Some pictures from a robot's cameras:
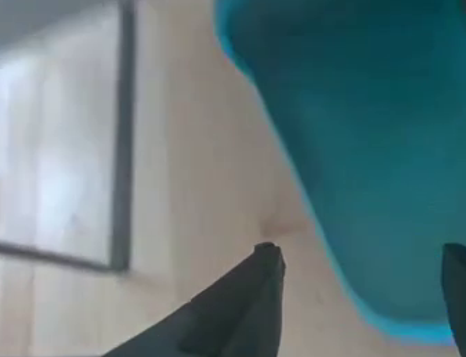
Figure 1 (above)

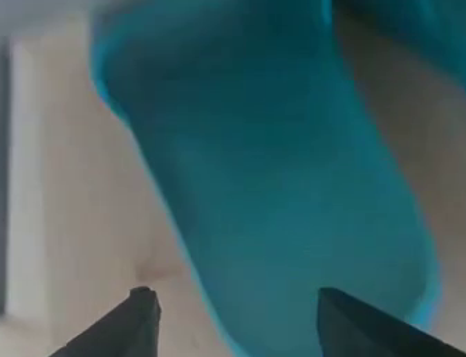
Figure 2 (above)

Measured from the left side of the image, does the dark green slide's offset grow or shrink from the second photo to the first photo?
Grow
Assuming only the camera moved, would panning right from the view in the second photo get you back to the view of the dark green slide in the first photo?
No
